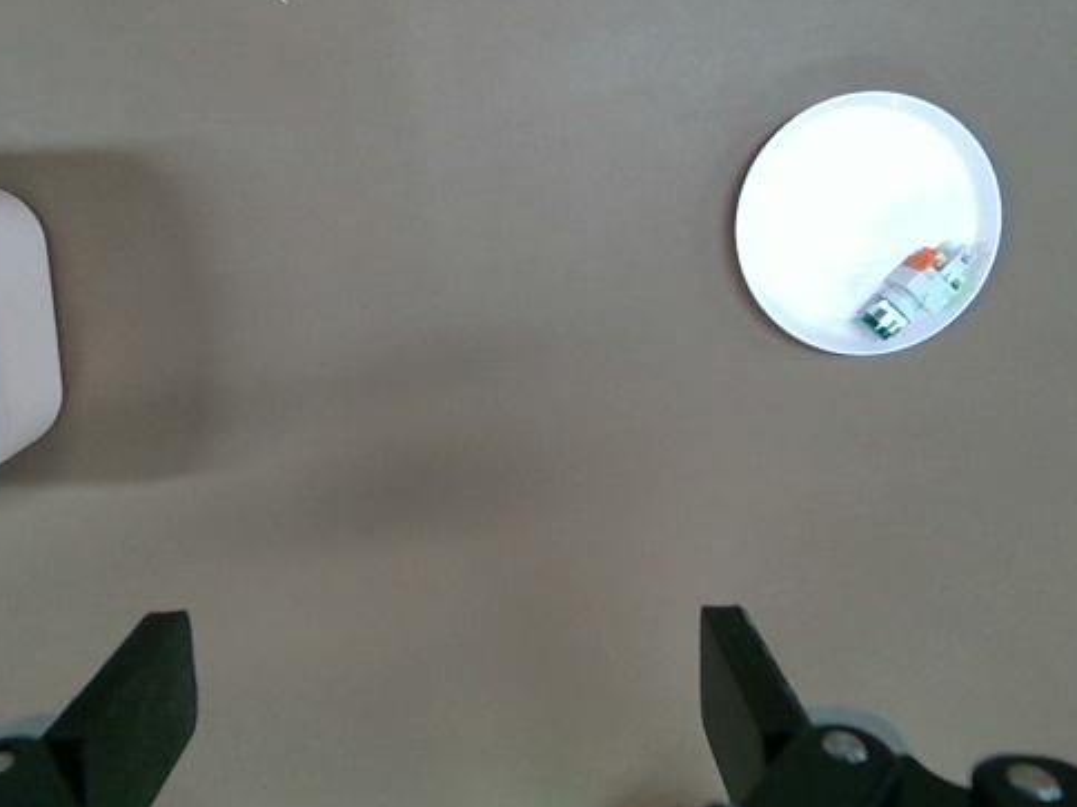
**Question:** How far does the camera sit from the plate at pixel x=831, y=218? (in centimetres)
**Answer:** 61.4 centimetres.

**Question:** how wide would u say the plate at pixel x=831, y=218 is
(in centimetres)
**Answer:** 18.6 centimetres.

